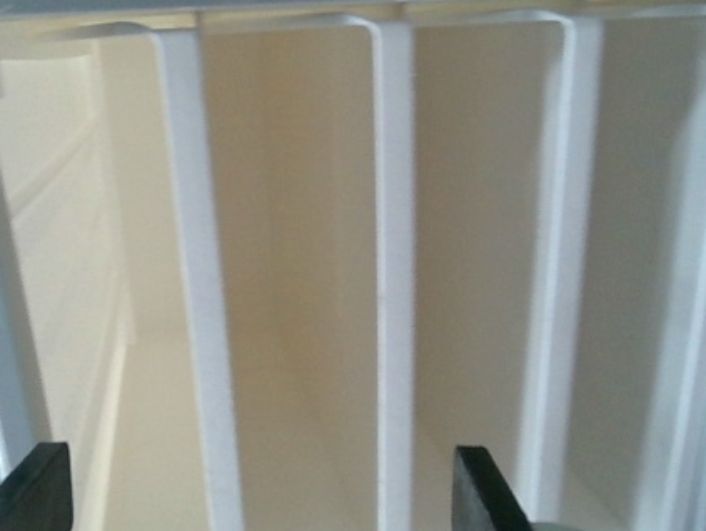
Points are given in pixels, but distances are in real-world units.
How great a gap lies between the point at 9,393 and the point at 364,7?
163 mm

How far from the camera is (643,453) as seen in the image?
0.32 metres

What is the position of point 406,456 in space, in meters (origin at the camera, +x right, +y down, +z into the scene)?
(0.020, 0.073, 0.252)

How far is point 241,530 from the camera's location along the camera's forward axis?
0.799 feet

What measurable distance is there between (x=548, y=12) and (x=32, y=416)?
212 millimetres

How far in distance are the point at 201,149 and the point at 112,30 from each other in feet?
0.14

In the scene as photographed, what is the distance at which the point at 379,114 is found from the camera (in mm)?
207

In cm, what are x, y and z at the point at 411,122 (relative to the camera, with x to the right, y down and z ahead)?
(1.9, -4.6, 21.0)

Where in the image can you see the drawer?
(72,296)

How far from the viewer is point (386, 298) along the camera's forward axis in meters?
0.23

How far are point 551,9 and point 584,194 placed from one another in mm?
69

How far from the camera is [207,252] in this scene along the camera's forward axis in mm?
202

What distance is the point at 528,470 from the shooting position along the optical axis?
28.7 centimetres

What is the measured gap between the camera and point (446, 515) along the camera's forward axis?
12.43 inches

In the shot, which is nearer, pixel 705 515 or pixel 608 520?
pixel 705 515

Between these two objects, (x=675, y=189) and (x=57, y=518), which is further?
(x=675, y=189)

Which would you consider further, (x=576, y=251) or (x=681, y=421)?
(x=681, y=421)

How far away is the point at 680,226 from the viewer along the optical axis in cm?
27.1
